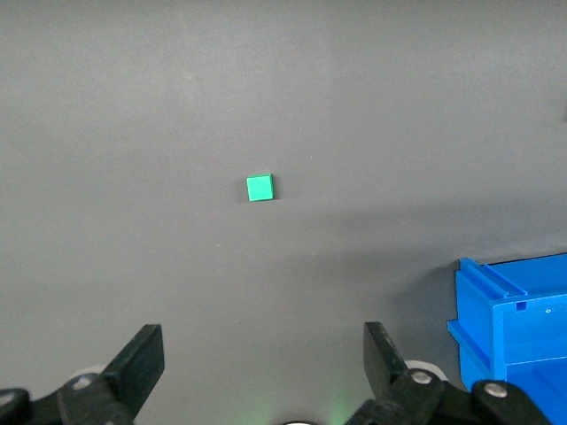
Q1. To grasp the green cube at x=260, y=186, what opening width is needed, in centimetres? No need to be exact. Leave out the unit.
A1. 4

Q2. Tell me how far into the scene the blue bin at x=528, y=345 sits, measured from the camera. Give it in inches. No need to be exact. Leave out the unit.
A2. 24

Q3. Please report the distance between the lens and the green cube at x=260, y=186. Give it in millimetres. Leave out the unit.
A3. 528

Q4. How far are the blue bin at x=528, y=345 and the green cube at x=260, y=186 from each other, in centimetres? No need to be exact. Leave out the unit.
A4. 55

